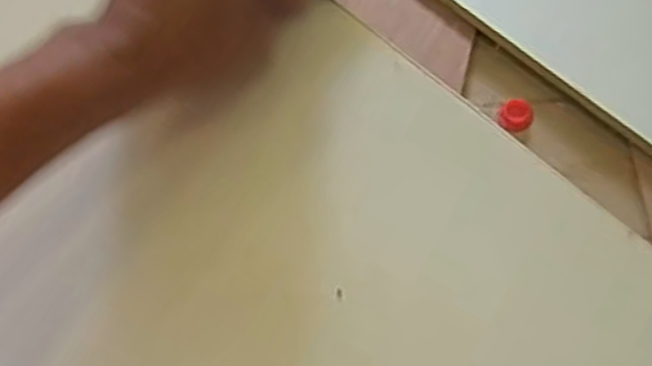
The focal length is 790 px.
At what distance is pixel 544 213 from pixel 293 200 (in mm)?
126

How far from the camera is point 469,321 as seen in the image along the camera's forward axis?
369mm

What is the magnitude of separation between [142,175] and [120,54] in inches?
3.68

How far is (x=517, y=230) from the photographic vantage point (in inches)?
14.73

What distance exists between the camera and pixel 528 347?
35.7cm

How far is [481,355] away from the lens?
36.3 centimetres

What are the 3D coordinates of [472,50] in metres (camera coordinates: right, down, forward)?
(0.191, -0.172, 1.029)

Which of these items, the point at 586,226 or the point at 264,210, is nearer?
the point at 586,226

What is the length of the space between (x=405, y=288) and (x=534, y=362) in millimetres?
68

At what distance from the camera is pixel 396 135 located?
1.326 ft

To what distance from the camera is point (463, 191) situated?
386 mm

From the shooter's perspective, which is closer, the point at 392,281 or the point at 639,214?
the point at 392,281

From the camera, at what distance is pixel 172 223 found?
0.424 metres

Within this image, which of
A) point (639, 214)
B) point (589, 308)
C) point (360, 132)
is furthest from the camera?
point (639, 214)

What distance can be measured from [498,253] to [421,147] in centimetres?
6.6

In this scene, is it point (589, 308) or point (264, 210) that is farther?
point (264, 210)

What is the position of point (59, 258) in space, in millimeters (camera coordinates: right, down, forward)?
(-146, 41, 431)

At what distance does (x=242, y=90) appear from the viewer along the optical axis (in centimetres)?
44.9

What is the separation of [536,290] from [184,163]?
20.1cm

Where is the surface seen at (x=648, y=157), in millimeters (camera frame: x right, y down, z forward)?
(381, -30, 932)

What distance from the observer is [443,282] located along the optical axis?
0.377 metres

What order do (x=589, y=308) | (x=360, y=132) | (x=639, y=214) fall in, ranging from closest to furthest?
(x=589, y=308)
(x=360, y=132)
(x=639, y=214)

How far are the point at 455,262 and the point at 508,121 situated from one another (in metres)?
0.633
